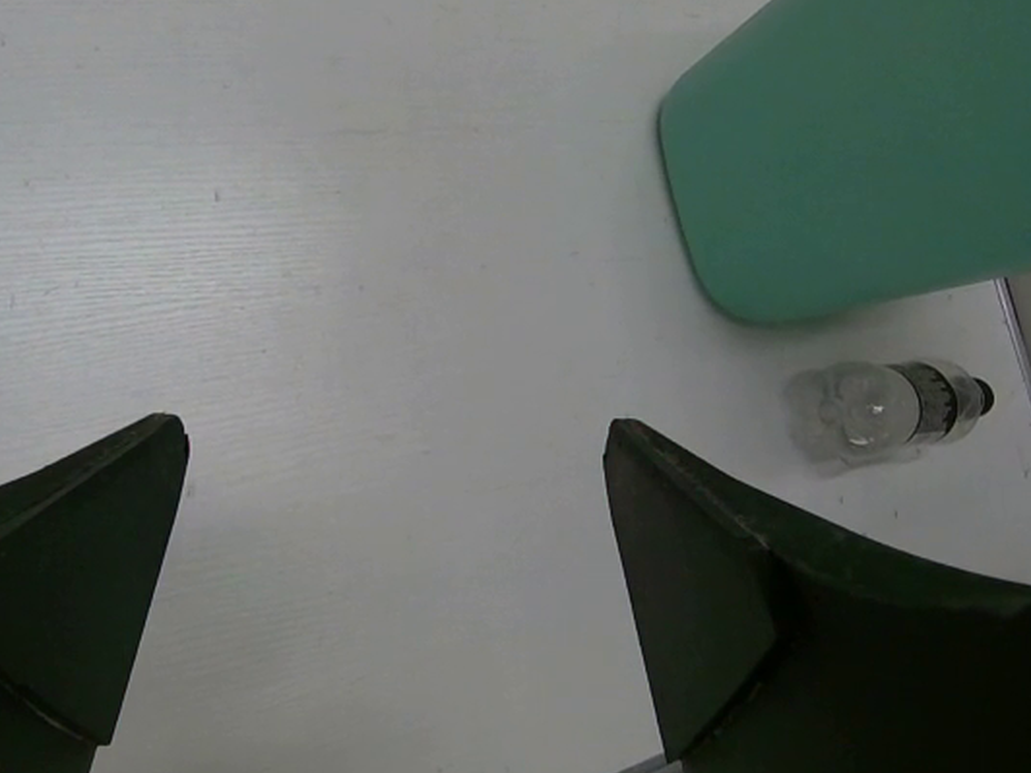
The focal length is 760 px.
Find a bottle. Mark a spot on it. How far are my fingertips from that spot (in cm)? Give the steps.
Where the fingertips would meet: pixel (390, 434), depth ≈ 14.9 cm
Bottle: pixel (855, 413), depth ≈ 47.1 cm
Ahead = object depth − fingertip depth = 47.1 − 14.9 = 32.2 cm
Right of the fingertips ≈ 27.9 cm
Down from the fingertips ≈ 2.4 cm
Total distance = √(ahead² + right² + down²) = √(32.2² + 27.9² + 2.4²) = 42.7 cm
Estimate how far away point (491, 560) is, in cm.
41.7
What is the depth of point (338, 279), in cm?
41.2
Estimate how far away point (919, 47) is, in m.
0.330
